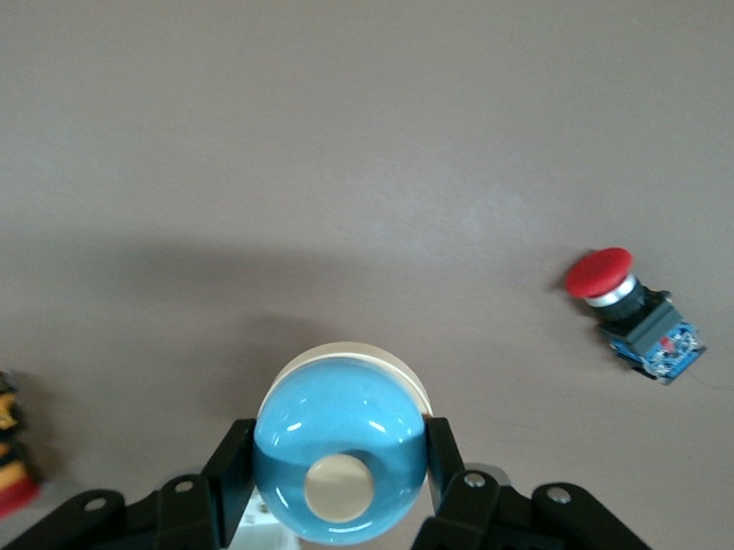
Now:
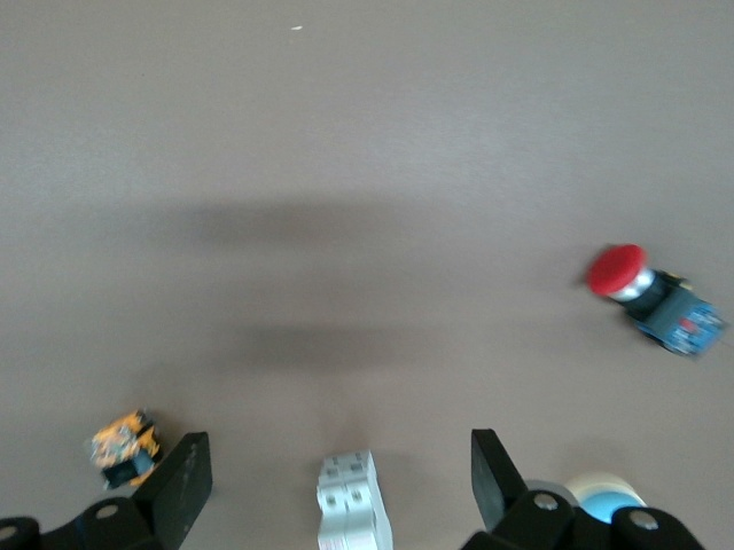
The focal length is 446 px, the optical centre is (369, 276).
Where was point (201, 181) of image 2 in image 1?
[144, 96]
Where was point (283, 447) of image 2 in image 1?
[184, 441]
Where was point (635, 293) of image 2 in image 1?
[615, 299]
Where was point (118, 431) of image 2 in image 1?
out of view
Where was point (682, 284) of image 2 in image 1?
[666, 298]
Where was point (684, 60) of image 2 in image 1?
[682, 70]
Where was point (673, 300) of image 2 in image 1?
[654, 316]
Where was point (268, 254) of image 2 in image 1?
[210, 197]
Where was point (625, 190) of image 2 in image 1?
[613, 194]
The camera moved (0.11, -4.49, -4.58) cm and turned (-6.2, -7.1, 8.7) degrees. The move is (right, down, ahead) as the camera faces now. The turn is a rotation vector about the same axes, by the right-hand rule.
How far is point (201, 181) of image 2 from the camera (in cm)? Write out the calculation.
Match in image 1: (144, 96)
Lens distortion: small
Corrected for the turn = (144, 96) rotated by (6.2, 7.1, -8.7) degrees = (174, 82)
Shift in y = 82 - 181 = -99 px
Pixels from centre = 82 - 276 = -194 px
Depth = (focal length · move down - pixels from centre · move ahead) / shift = (446 · (-4.49) - (-194) · (-4.58)) / (-99) = (-2002.54 - 888.52) / (-99) = -2891.06 / (-99) = 29.2 cm
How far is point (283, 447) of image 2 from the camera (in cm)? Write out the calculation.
Match in image 1: (184, 441)
Lens distortion: small
Corrected for the turn = (184, 441) rotated by (6.2, 7.1, -8.7) degrees = (272, 403)
Shift in y = 403 - 447 = -44 px
Pixels from centre = 403 - 276 = 127 px
Depth = (focal length · move down - pixels from centre · move ahead) / shift = (446 · (-4.49) - 127 · (-4.58)) / (-44) = (-2002.54 - (-581.66)) / (-44) = -1420.88 / (-44) = 32.3 cm
